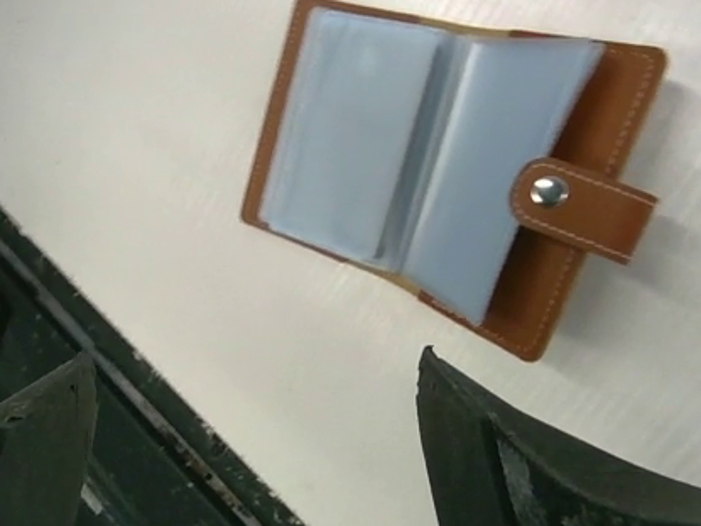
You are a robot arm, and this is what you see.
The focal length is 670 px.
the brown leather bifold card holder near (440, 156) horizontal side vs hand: Right
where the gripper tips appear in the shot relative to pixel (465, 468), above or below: Above
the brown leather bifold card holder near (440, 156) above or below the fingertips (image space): Above
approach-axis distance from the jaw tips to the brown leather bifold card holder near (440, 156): 12 centimeters
